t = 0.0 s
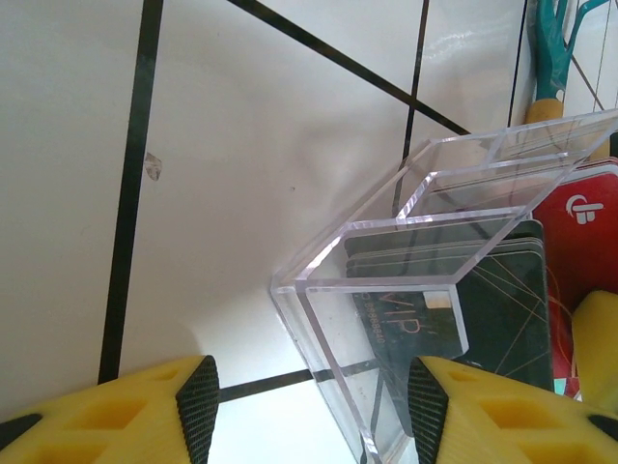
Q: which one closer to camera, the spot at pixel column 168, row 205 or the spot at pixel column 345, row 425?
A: The spot at pixel column 168, row 205.
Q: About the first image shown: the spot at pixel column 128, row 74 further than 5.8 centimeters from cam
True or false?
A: True.
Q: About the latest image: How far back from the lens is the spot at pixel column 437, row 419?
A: ~7.5 centimeters.
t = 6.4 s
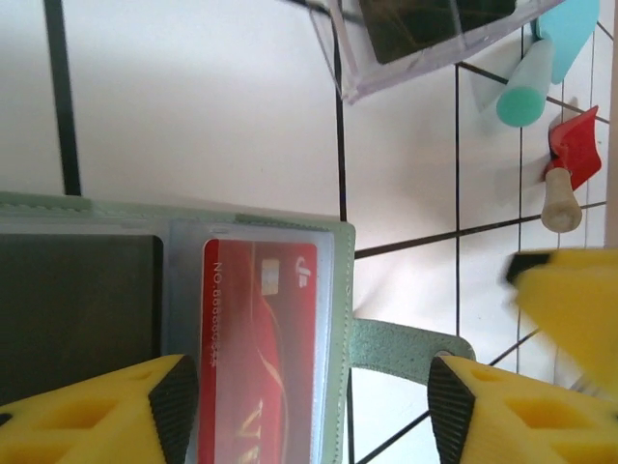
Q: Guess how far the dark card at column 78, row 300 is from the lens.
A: ~9.3 centimeters.
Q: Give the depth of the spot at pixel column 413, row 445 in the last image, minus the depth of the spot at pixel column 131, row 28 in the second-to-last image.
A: 13.5 centimeters.
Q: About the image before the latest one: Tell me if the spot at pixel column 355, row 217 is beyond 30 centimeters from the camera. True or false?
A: False.
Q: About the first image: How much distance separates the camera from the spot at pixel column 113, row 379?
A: ~8.1 centimeters.
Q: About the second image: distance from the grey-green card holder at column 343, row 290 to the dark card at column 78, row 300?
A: ~9.7 centimeters.
